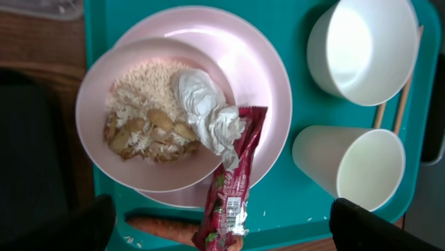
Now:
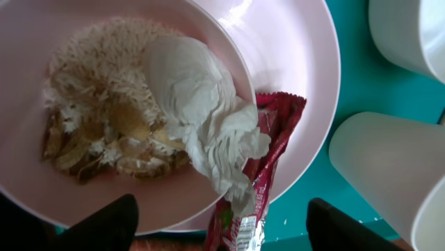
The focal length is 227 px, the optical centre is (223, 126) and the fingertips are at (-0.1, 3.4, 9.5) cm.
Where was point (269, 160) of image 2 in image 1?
[247, 144]
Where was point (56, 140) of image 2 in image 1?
[112, 130]
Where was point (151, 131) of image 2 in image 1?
[173, 125]
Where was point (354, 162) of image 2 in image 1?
[305, 155]
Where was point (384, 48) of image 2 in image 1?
[318, 81]
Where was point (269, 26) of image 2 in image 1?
[245, 67]
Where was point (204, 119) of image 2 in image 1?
[208, 113]
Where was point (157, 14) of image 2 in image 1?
[179, 58]
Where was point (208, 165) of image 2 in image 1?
[210, 139]
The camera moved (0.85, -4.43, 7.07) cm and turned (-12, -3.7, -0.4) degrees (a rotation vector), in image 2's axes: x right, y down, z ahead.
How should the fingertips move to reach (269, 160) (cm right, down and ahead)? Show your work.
Same point in image 1: (247, 144)
Lens distortion: small
With the camera's turn undone = (247, 144) rotated by (12, 3.7, 0.4) degrees = (262, 96)
Parallax in y = 96 - 160 = -64 px
Pixels from centre = 96 - 126 = -30 px
Depth = (focal length × move down - pixels from centre × move ahead) / parallax = (227 × (-4.43) - (-30) × 7.07) / (-64) = (-1005.61 - (-212.1)) / (-64) = -793.51 / (-64) = 12.4 cm
Right of the camera = (x - centre x) × depth / focal length = (269 - 223) × 12.4 / 227 = 2.5 cm
Down from the camera = (y - centre y) × depth / focal length = (160 - 126) × 12.4 / 227 = 1.9 cm
Offset = (right, down, depth) - fingertips = (2.5, 1.9, 12.4) - (-0.1, 3.4, 9.5) = (2.6, -1.5, 2.9) cm
Between the fingers? no
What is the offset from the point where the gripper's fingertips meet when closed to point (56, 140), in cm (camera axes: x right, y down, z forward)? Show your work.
Same point in image 1: (112, 130)
Lens distortion: small
With the camera's turn undone = (112, 130) rotated by (12, 3.7, 0.4) degrees = (128, 82)
Parallax in x = 128 - 56 = 72 px
Pixels from centre = 128 - 223 = -95 px
Depth = (focal length × move right - pixels from centre × move ahead) / parallax = (227 × 0.85 - (-95) × 7.07) / 72 = (192.95 - (-671.65)) / 72 = 864.6 / 72 = 12.0 cm
Right of the camera = (x - centre x) × depth / focal length = (56 - 223) × 12.0 / 227 = -8.8 cm
Down from the camera = (y - centre y) × depth / focal length = (140 - 126) × 12.0 / 227 = 0.7 cm
Offset = (right, down, depth) - fingertips = (-8.8, 0.7, 12.0) - (-0.1, 3.4, 9.5) = (-8.7, -2.7, 2.5) cm
Between the fingers? no
